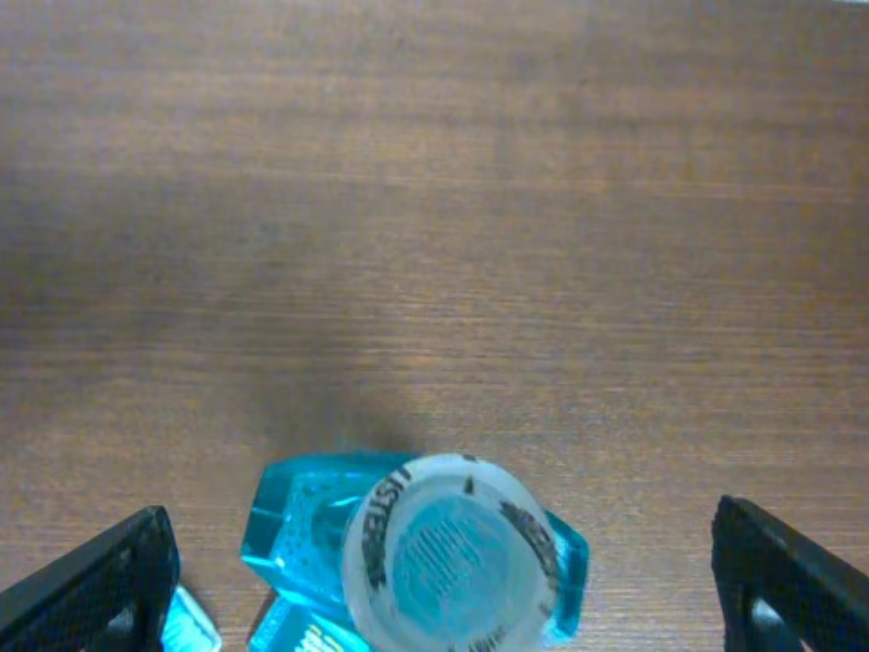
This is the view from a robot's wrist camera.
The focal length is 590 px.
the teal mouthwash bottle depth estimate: 81 millimetres
